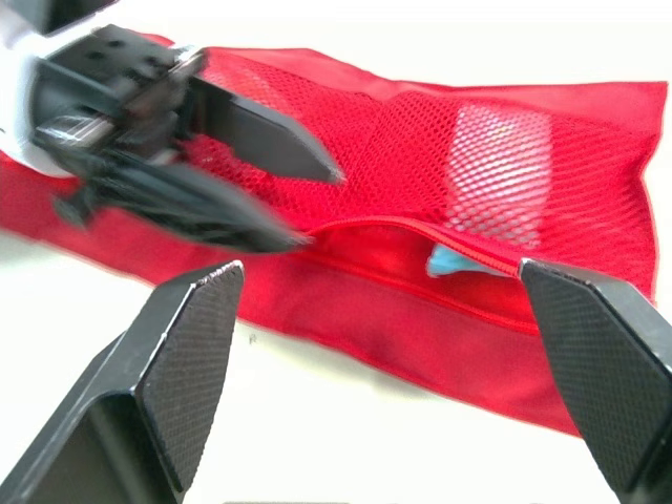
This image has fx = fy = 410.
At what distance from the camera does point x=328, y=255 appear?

7.3 in

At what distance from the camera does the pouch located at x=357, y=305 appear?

6.8 in

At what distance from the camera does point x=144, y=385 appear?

2.2 in

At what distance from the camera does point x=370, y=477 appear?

5.5 in

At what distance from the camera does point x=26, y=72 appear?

5.1 in

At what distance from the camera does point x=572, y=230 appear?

6.6 in

